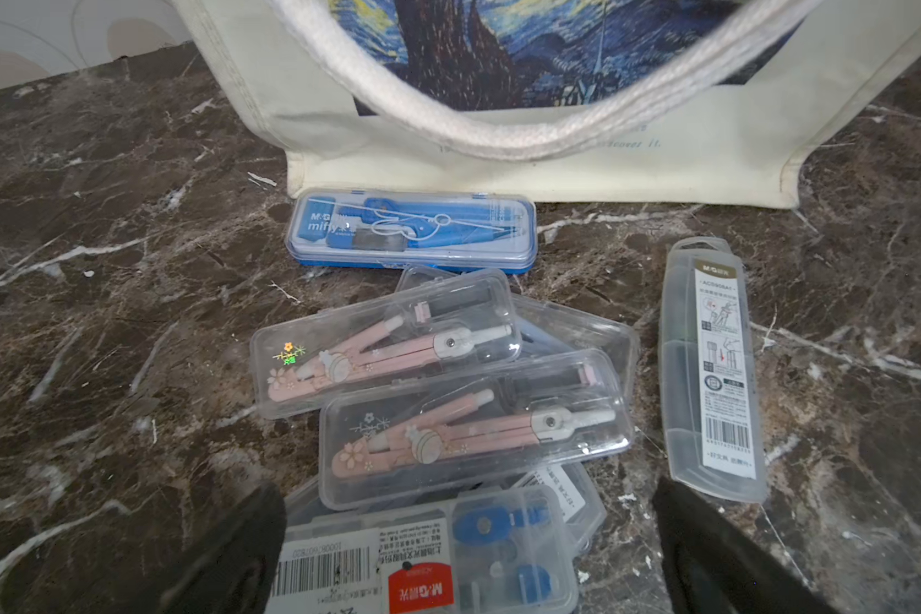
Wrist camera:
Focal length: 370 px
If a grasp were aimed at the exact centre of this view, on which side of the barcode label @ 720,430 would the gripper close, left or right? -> left
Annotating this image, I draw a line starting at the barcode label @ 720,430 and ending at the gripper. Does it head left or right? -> left
